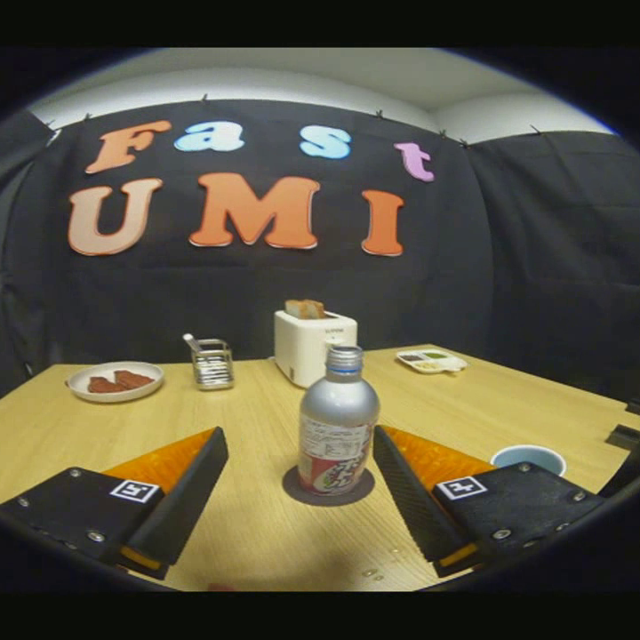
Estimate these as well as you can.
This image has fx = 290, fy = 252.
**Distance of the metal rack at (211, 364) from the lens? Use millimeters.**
approximately 468 millimeters

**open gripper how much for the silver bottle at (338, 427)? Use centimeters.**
approximately 5.8 centimeters

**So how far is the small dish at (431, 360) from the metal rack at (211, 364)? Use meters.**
approximately 0.463 meters

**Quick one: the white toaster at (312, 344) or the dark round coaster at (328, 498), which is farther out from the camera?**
the white toaster

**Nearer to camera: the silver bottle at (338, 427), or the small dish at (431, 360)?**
the silver bottle

